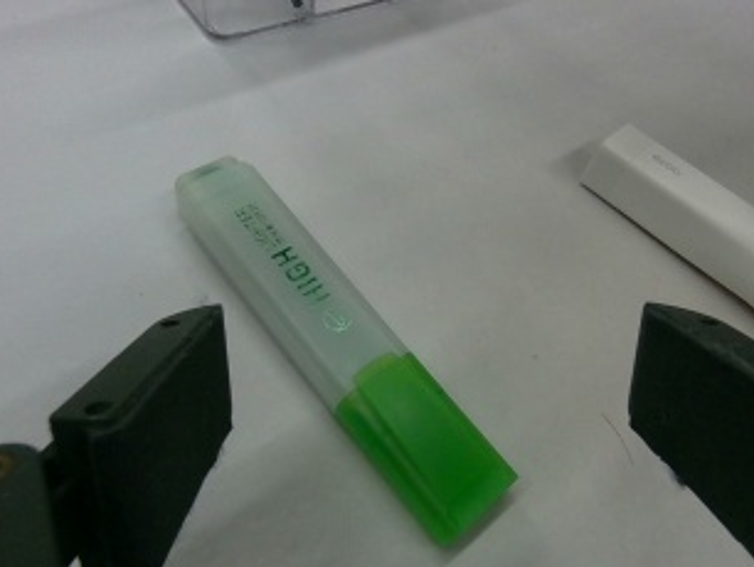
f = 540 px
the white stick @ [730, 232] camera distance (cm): 16
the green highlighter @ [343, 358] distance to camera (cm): 13
